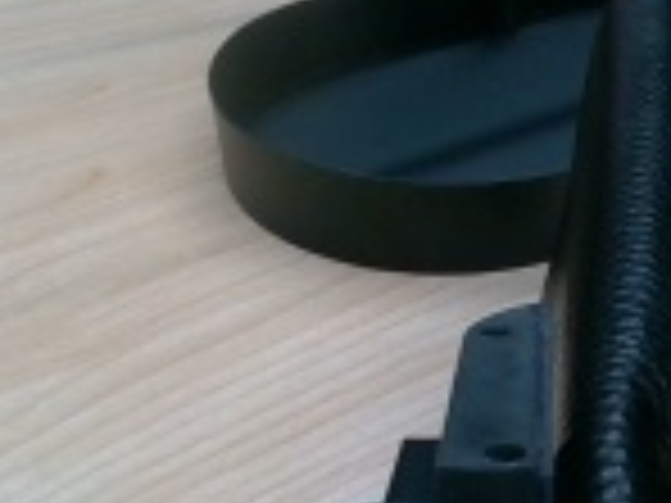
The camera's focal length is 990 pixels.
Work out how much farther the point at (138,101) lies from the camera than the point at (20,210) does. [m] 0.061 metres
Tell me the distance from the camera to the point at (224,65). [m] 0.343 metres
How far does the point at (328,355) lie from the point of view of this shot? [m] 0.260 metres
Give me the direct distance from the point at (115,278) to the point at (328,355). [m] 0.071 metres
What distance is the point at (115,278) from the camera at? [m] 0.294 metres
